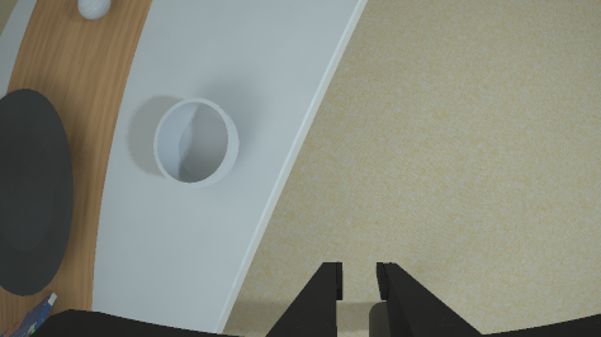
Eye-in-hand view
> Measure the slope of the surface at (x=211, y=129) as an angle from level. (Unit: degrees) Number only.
0
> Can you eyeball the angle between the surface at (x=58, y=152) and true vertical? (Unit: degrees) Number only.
70
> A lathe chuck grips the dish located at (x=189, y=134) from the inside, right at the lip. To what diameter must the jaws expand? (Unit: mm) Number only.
67
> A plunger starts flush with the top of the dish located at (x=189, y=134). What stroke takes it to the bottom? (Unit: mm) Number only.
29
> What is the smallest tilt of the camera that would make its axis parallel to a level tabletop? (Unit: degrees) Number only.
79
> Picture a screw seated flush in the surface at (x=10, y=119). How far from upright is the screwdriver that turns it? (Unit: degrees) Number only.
19
